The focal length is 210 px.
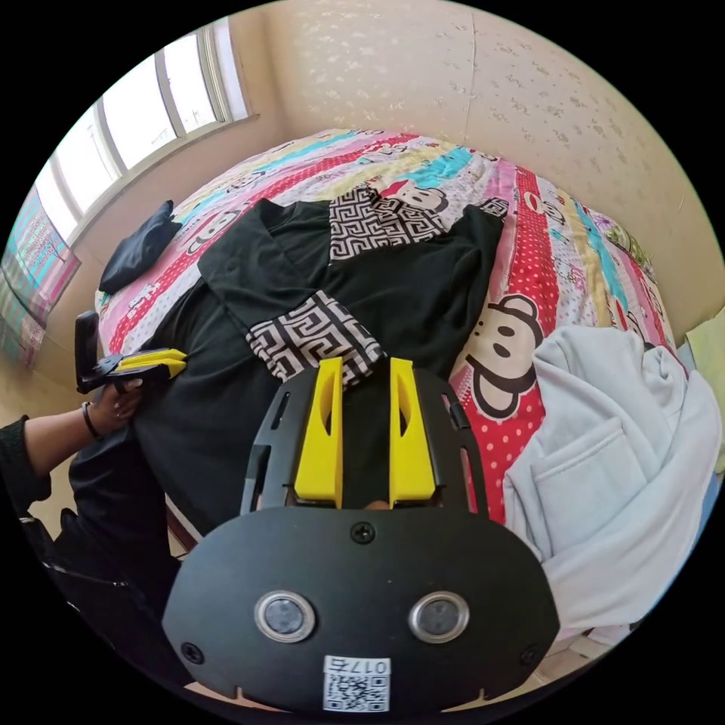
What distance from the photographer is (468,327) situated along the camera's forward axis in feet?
0.797

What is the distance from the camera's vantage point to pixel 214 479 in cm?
17.5

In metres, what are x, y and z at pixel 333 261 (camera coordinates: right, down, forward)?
(-0.045, -0.164, 0.294)

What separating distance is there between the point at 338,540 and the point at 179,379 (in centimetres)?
32.0

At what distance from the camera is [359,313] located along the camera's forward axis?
0.862ft

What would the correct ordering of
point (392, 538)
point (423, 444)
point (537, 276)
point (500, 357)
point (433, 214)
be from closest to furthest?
point (392, 538) < point (423, 444) < point (500, 357) < point (537, 276) < point (433, 214)

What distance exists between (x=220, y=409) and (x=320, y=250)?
0.911ft

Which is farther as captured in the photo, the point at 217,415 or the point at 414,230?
the point at 414,230

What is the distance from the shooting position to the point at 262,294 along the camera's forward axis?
0.903ft

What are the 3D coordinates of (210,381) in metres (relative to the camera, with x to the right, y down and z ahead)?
(-0.188, 0.013, 0.220)

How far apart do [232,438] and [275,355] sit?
0.104 meters

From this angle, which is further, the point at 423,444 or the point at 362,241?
the point at 362,241

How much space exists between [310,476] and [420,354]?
19.7 centimetres

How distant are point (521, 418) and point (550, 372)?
6.3cm

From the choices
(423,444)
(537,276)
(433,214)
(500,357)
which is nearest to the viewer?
(423,444)

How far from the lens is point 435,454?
70mm

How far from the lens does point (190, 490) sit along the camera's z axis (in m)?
0.165

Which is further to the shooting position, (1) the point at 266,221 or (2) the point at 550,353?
(1) the point at 266,221

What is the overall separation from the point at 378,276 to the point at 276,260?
0.548 ft

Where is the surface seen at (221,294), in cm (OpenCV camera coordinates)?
(-21.6, -11.5, 26.8)

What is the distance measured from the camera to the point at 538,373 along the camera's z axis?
20.8cm

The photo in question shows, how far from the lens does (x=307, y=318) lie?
0.799ft

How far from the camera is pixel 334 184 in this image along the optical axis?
1.363ft
